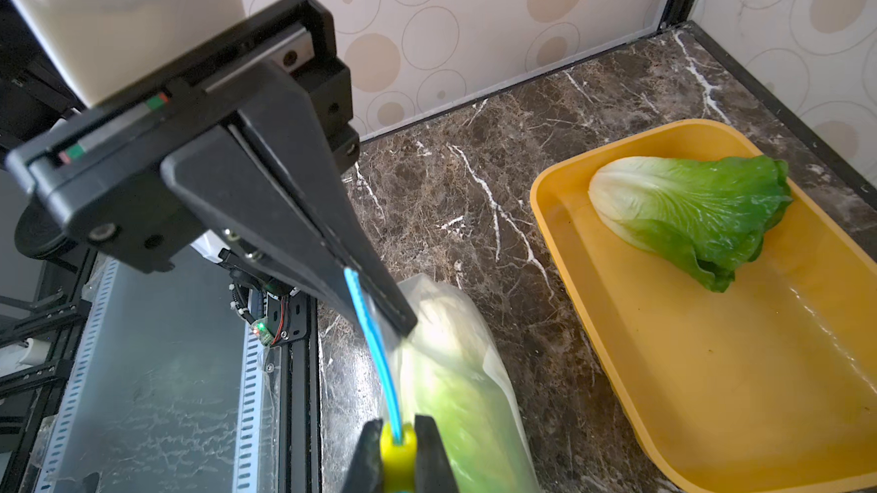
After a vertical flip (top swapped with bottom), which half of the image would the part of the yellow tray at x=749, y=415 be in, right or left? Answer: Right
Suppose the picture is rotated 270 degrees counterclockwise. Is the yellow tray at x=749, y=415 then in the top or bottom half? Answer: Bottom
